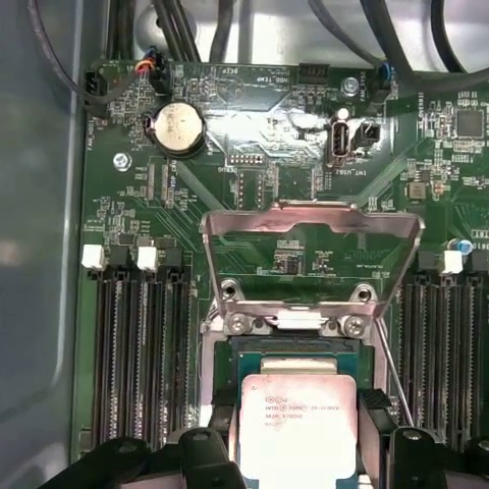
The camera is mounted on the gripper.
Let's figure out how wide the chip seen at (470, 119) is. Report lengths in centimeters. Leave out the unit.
1.2
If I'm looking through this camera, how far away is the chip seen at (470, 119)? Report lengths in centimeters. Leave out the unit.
17.2
